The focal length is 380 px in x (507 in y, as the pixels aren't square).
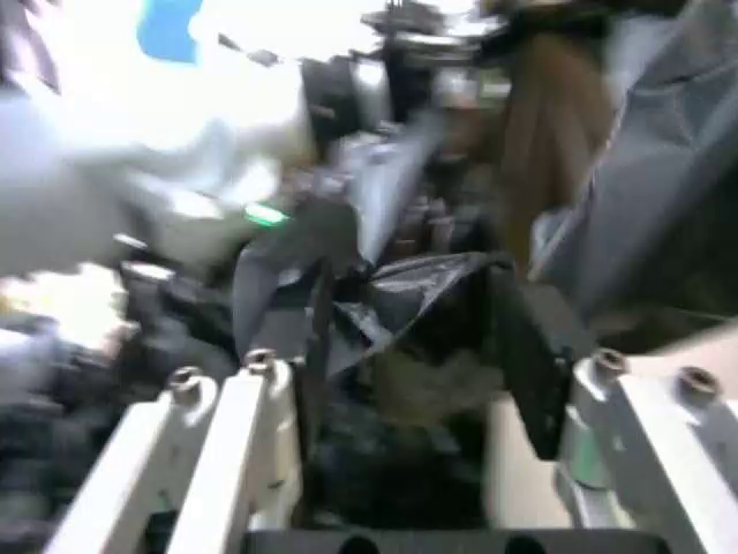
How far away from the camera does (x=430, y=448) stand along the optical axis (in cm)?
72.1

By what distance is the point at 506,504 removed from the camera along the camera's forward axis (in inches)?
27.54

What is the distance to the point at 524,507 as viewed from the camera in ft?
2.163
